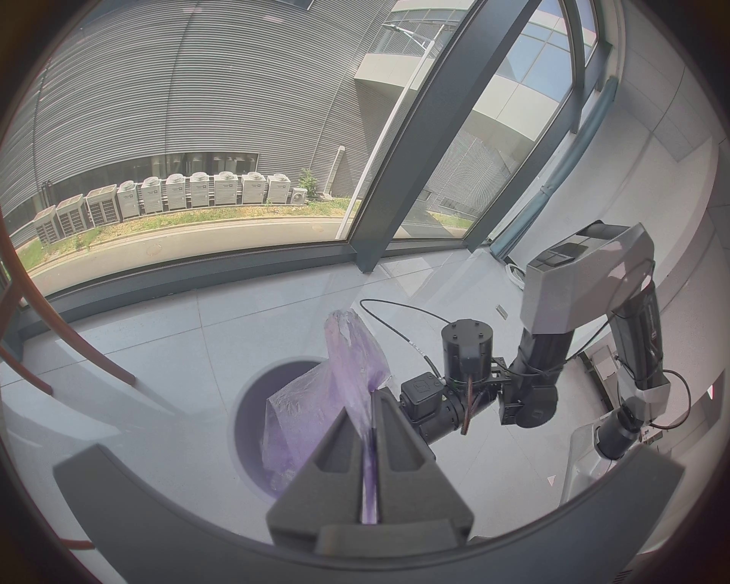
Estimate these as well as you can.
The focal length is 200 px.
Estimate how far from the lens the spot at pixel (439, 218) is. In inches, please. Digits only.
49.1
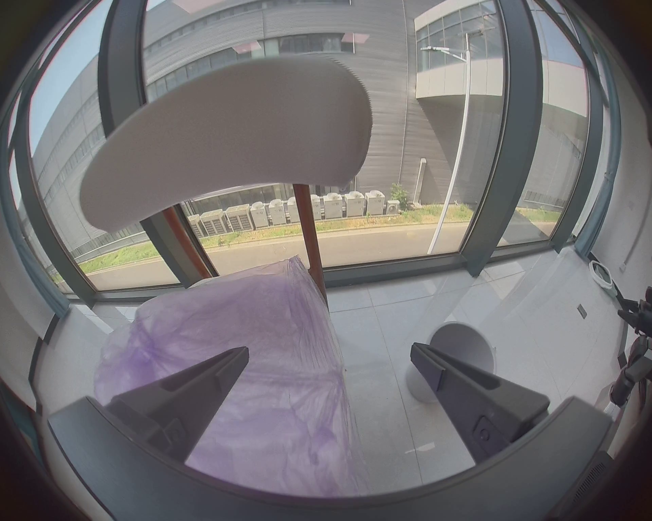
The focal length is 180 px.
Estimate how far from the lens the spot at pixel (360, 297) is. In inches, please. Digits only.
31.6
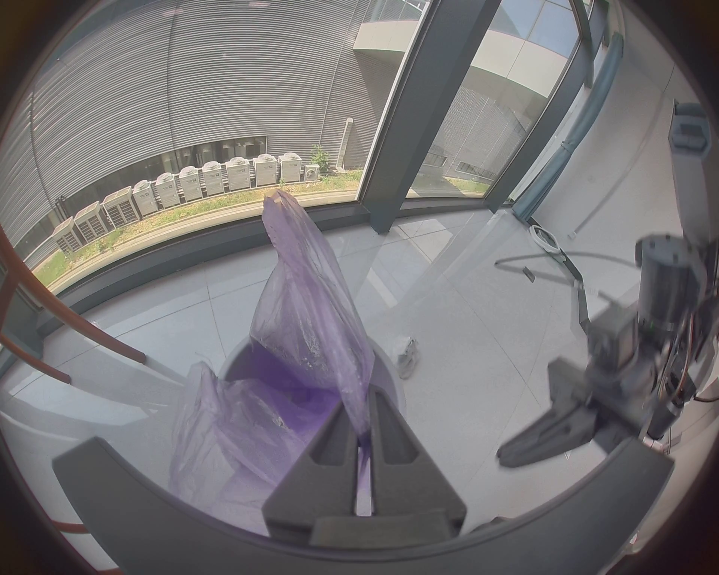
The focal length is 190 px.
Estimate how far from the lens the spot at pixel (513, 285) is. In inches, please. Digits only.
35.9
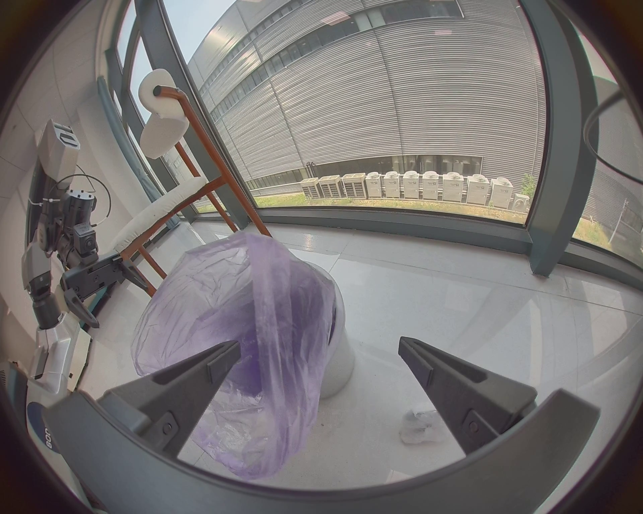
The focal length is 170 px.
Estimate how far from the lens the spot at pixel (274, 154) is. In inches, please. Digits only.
29.5
